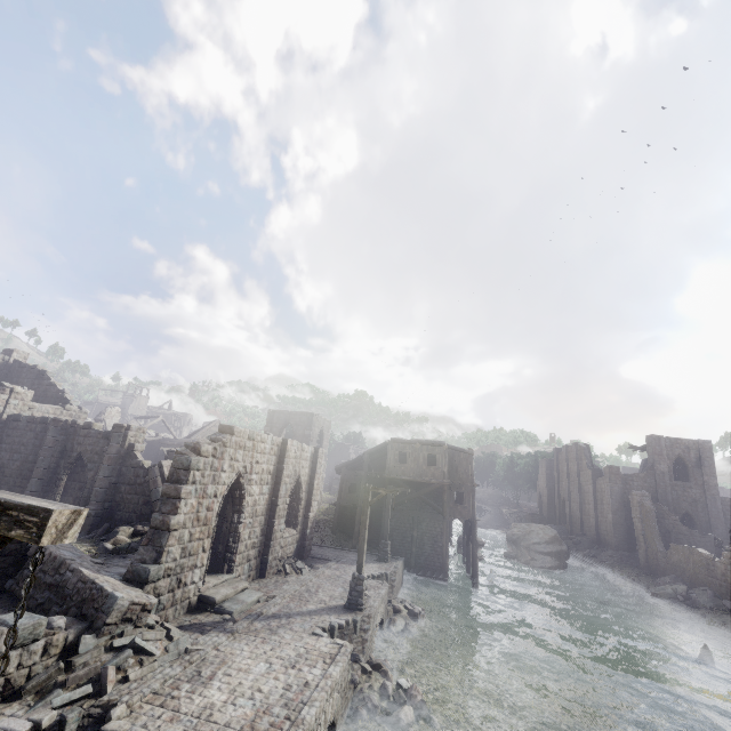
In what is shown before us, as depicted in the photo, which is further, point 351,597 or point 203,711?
point 351,597

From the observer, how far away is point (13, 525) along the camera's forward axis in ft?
6.91

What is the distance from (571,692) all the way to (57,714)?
56.2ft

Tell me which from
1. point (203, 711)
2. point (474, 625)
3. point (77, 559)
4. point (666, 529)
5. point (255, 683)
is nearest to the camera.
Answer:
point (203, 711)

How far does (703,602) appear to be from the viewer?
26.5m

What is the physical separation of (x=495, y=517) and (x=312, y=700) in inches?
2876

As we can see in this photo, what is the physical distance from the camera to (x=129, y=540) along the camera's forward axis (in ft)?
58.3

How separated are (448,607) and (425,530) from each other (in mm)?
7438

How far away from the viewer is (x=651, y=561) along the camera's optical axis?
113 ft

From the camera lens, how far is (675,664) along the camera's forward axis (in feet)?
60.4

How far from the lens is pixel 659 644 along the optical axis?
20.7 metres

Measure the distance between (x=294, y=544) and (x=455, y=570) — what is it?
58.4ft

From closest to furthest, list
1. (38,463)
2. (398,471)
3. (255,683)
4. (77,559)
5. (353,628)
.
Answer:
(255,683), (77,559), (353,628), (38,463), (398,471)

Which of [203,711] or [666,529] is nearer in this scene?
[203,711]

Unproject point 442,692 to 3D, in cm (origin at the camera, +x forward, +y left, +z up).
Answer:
(1296, -273, -1160)

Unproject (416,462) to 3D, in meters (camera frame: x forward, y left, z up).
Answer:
(29.42, -4.09, -7.77)

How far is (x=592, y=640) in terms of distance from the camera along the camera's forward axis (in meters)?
20.5

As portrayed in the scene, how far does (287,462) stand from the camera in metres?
19.3

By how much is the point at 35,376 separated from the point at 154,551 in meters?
29.4

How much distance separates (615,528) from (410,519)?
26348mm

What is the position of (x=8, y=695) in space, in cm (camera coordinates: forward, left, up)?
(749, 731, -675)

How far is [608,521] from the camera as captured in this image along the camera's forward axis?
41406 mm

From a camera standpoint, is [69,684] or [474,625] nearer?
[69,684]
